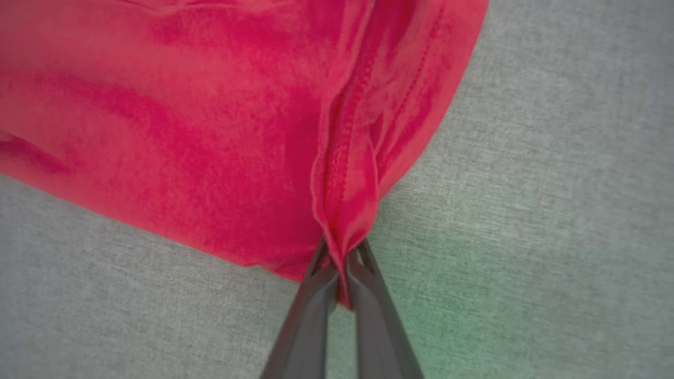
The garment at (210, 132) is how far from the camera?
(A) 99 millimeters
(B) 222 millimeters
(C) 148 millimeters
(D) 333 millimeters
A
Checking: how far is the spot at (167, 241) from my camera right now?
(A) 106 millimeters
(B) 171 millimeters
A
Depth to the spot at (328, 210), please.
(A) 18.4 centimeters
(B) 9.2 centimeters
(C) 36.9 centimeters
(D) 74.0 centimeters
B
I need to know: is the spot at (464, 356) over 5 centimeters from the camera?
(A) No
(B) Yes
B
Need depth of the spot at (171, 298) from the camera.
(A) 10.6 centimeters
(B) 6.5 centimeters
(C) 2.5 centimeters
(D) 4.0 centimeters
A
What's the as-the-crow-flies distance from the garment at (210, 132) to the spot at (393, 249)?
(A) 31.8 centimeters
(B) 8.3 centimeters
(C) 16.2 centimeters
B
